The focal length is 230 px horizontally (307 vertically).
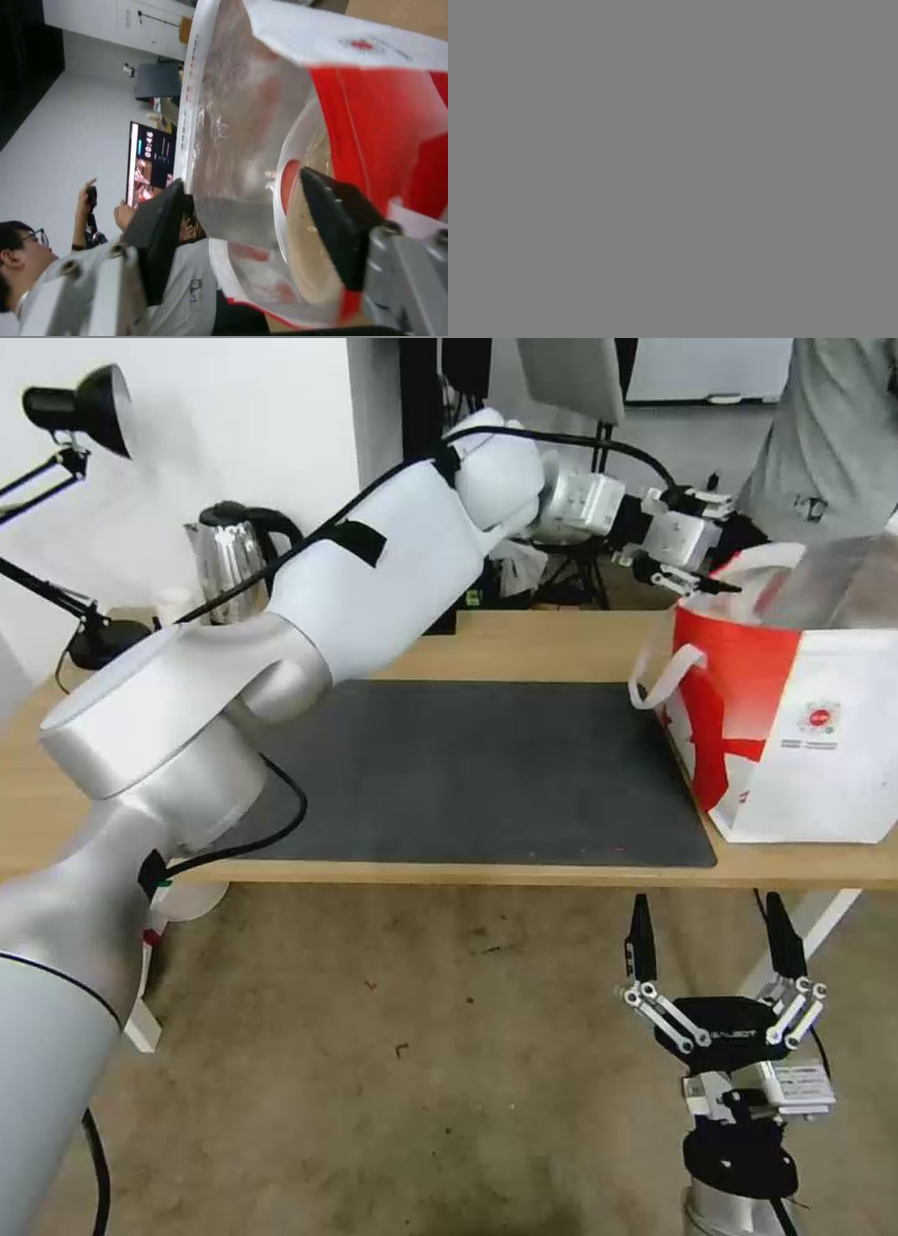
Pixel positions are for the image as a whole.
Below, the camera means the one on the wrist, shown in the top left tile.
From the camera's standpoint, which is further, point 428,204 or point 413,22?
point 413,22

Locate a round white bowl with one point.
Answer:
[299, 140]

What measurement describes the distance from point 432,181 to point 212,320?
0.81 meters

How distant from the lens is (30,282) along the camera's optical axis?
75.5 cm

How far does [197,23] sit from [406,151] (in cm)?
26.6

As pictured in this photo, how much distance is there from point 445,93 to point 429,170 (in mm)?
60

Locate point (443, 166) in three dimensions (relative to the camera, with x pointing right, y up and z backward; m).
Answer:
(0.156, 0.001, -0.158)

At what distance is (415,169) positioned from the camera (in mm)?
151

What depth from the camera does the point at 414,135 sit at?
154mm

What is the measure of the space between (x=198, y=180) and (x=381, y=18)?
38.7 cm

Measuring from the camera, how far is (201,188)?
1.199 ft

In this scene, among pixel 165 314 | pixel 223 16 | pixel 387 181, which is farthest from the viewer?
pixel 165 314

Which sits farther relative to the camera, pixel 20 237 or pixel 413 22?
pixel 20 237

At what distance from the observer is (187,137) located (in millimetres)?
362

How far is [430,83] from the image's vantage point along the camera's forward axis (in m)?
0.18

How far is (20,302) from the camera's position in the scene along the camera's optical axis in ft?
2.40

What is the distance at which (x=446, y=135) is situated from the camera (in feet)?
0.52

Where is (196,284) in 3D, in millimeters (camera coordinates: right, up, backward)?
(-99, -323, -837)
